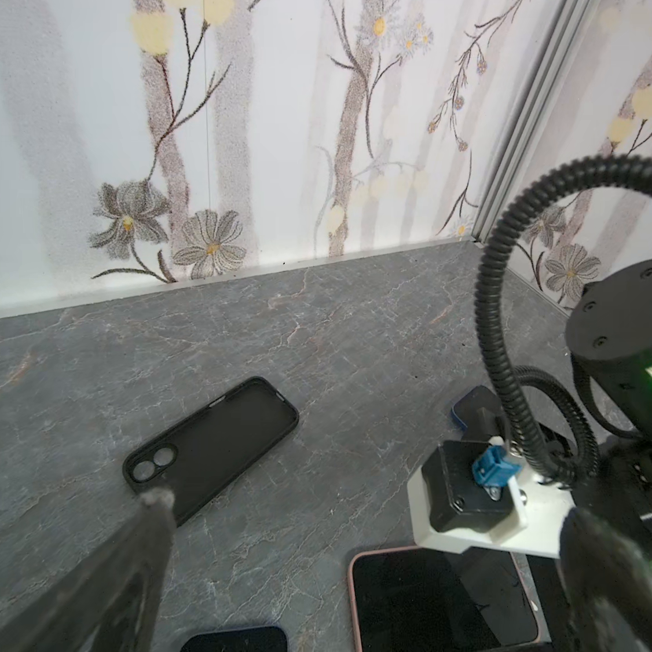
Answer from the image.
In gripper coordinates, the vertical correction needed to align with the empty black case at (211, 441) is 18.7 centimeters down.
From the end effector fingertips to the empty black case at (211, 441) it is 31.5 centimeters.
